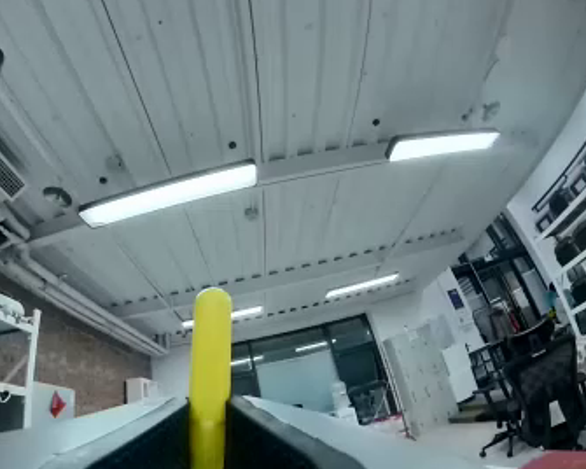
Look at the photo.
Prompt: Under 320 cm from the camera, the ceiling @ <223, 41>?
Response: yes

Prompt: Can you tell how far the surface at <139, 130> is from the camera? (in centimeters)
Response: About 156.6 cm from the camera.

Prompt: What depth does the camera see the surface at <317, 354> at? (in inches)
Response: Around 199.5 in.

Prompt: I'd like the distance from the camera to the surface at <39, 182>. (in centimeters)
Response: Close to 144.9 cm.

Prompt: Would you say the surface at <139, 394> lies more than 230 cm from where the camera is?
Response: yes

